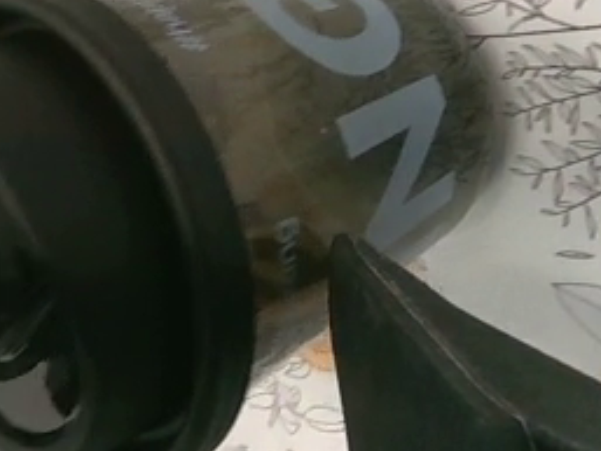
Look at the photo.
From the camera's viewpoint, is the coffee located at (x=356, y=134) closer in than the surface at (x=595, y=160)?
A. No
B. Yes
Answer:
B. Yes
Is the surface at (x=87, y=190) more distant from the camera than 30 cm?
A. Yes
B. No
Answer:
B. No
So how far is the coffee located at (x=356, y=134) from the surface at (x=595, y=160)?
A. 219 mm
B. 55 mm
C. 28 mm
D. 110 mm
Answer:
B. 55 mm
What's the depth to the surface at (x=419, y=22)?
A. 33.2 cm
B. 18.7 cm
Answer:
B. 18.7 cm
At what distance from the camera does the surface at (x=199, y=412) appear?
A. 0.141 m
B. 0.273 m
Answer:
A. 0.141 m
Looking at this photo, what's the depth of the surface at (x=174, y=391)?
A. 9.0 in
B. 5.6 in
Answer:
B. 5.6 in
